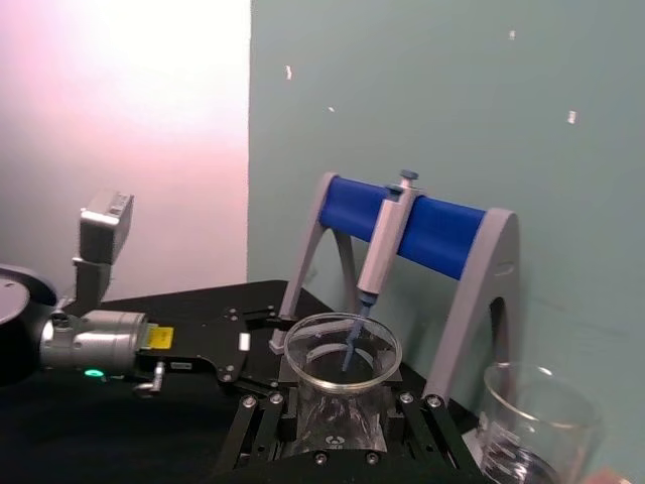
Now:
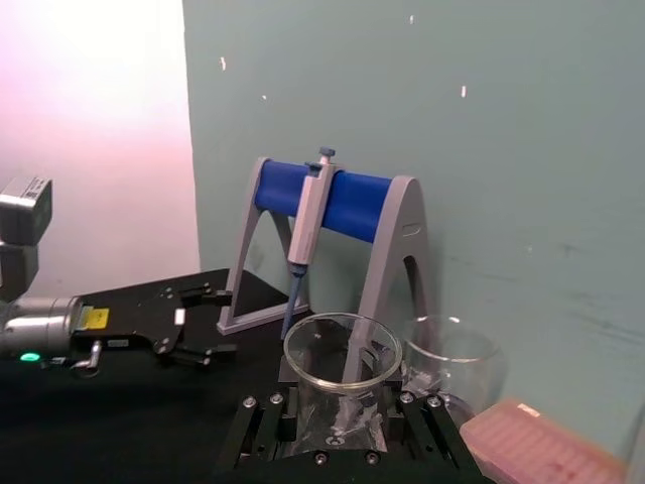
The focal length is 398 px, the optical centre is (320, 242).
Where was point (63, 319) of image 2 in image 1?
[130, 336]
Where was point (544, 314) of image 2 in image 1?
out of view
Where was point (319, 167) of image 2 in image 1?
[401, 191]
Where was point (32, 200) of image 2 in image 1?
[116, 217]
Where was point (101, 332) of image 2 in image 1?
[165, 353]
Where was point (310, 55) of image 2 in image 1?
[387, 69]
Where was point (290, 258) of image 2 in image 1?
[361, 285]
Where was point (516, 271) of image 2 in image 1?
[624, 324]
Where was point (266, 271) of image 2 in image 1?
[318, 286]
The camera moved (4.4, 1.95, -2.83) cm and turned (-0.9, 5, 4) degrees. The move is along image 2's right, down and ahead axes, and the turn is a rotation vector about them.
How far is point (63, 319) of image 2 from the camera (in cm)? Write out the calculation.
Match in image 1: (130, 336)
Lens distortion: small
Corrected for the turn = (130, 336) rotated by (0.9, -5, -4) degrees = (94, 348)
Parallax in x = 94 - 63 = 31 px
Pixels from centre = 94 - 320 = -226 px
Depth = (focal length * move right - pixels from centre * move ahead) / parallax = (398 * 4.4 - (-226) * (-2.83)) / 31 = (1751.2 - 639.58) / 31 = 1111.62 / 31 = 35.9 cm
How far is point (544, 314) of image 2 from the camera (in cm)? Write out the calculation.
Match in image 1: out of view, so can't triangulate
Estimated depth ~ 38.2 cm
